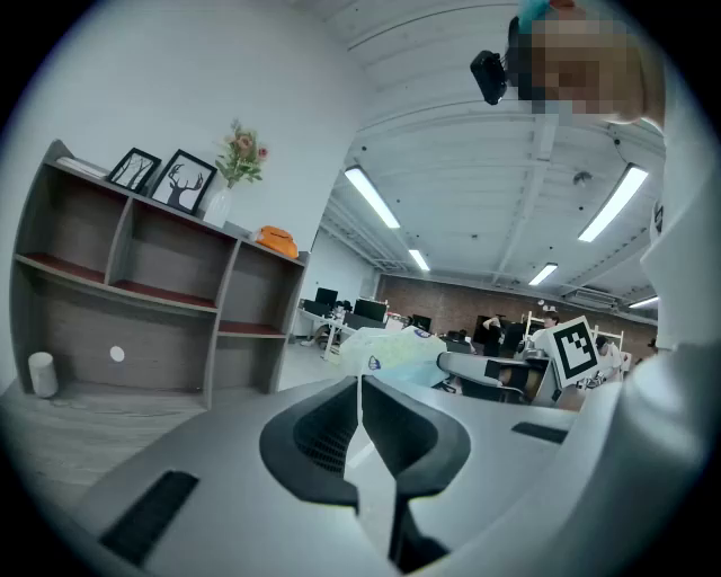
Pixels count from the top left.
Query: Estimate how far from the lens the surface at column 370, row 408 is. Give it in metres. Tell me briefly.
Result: 0.09 m or so.
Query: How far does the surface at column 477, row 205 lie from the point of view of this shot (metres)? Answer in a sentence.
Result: That's 2.04 m.
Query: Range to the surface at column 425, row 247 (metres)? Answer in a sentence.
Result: It's roughly 3.83 m from the lens.
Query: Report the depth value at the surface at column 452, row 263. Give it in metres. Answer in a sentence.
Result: It's roughly 4.15 m from the lens.
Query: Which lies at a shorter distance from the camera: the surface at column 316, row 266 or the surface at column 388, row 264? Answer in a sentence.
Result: The surface at column 316, row 266 is in front.
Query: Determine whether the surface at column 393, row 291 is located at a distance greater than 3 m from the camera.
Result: yes
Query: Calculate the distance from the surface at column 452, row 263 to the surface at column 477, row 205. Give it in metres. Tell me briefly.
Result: Approximately 2.29 m.
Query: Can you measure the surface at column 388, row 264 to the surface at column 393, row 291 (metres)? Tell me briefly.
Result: Best guess: 0.90 m.
